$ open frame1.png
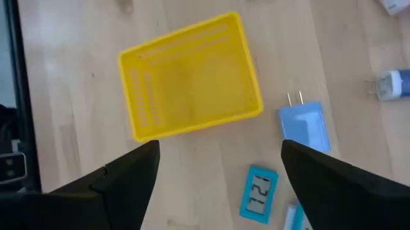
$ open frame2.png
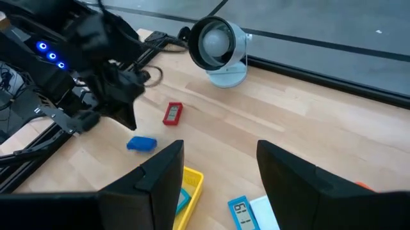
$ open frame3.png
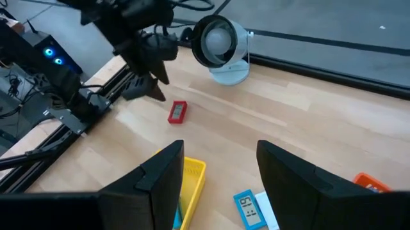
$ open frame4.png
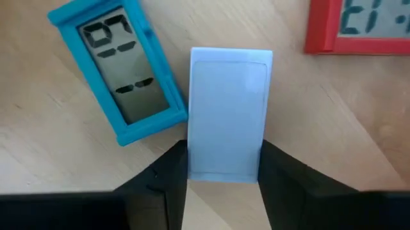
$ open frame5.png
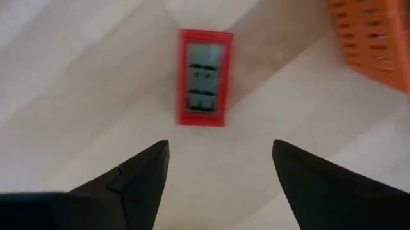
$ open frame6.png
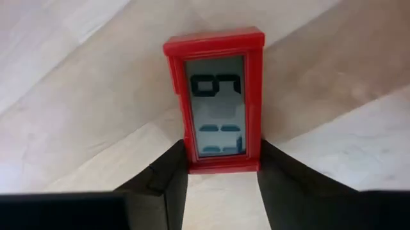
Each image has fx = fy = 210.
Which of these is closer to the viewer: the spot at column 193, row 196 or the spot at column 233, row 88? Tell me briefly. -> It looks like the spot at column 233, row 88 is nearer.
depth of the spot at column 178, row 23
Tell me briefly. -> Roughly 8.0 centimeters.
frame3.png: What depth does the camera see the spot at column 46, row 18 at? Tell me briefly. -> 348.8 centimeters from the camera.
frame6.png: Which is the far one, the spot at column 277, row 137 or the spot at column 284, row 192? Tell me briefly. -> My answer is the spot at column 277, row 137.
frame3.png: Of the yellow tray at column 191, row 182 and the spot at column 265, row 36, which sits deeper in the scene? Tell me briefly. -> The spot at column 265, row 36, it's more distant.
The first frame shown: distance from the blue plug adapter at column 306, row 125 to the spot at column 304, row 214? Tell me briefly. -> Close to 9.7 centimeters.
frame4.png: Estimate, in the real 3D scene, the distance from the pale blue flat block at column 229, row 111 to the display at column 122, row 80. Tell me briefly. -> I'd say 5.0 centimeters.
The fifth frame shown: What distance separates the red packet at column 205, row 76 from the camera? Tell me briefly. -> Somewhere near 14.0 centimeters.
